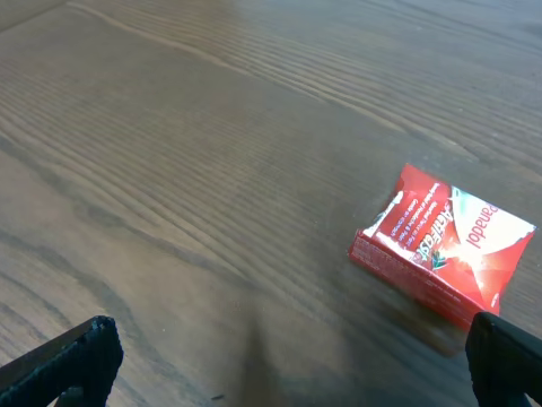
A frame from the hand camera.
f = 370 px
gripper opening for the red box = 76 millimeters
